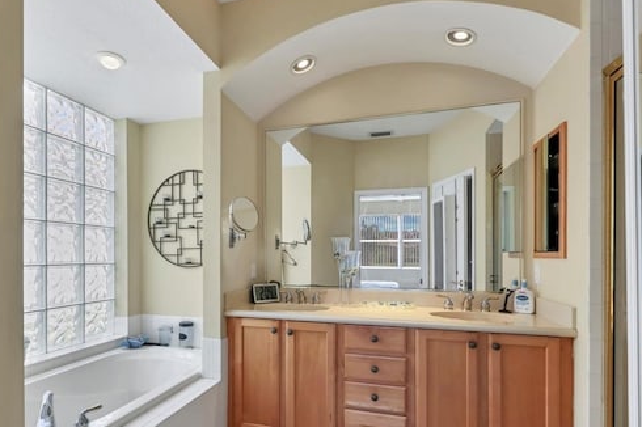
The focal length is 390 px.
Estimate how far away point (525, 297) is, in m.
2.234
